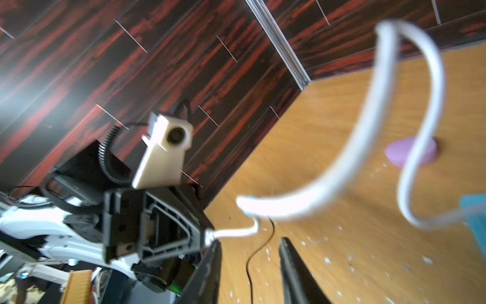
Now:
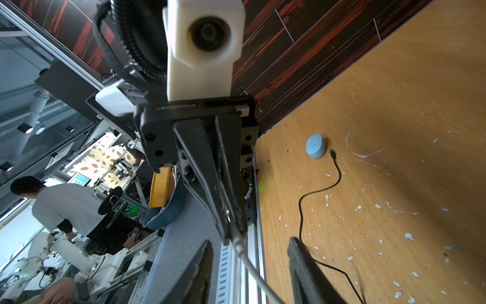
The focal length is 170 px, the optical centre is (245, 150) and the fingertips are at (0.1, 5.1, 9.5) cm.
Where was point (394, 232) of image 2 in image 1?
[318, 262]
